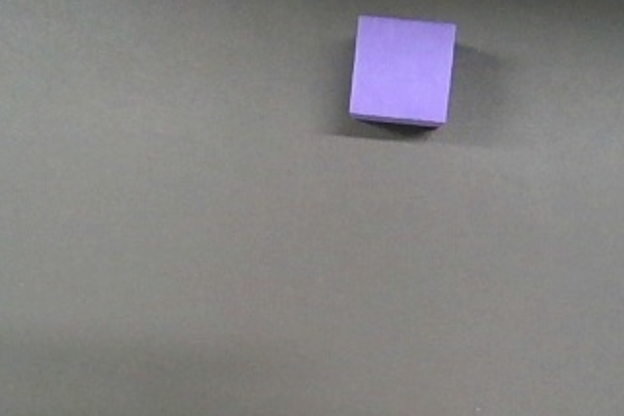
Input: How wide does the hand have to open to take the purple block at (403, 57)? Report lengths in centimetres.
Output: 5.9 cm
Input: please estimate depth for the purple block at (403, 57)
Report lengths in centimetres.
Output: 46.6 cm
